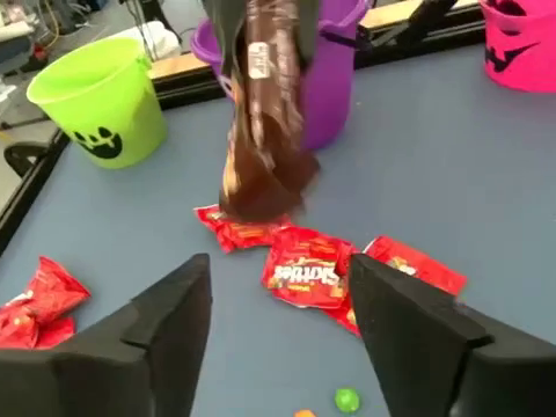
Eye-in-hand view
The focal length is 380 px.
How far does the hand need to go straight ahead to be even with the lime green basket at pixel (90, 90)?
Approximately 32.7 centimeters
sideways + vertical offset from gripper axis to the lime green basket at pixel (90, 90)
18.1 centimeters left, then 4.1 centimeters up
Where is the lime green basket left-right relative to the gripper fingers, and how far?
18.1 centimeters left
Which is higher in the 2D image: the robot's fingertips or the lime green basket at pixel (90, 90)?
The lime green basket at pixel (90, 90)
